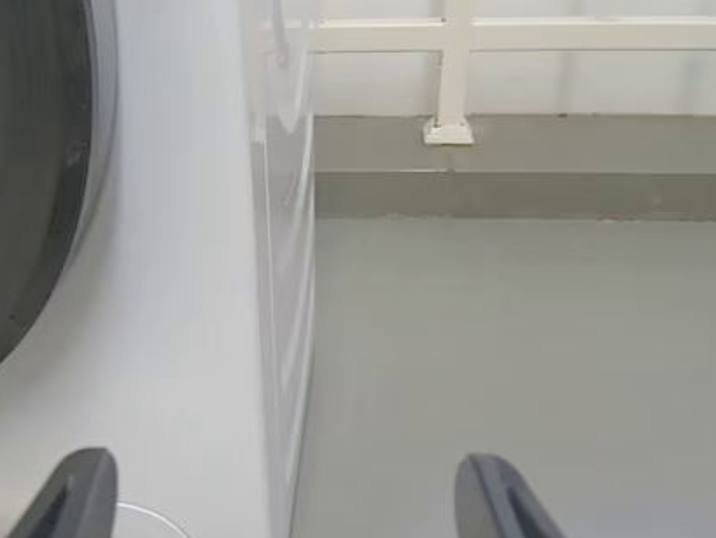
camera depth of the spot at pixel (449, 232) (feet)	4
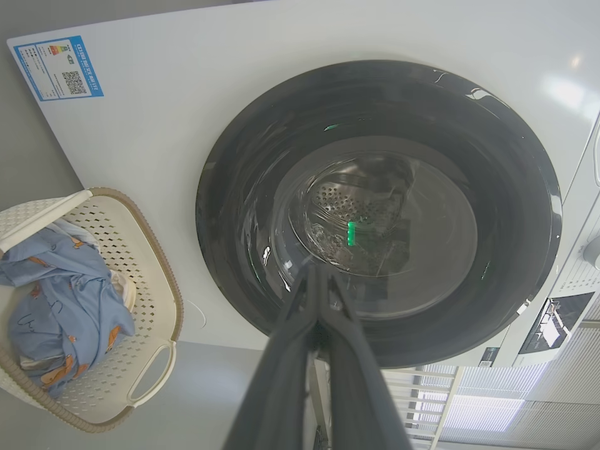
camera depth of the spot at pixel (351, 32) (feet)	1
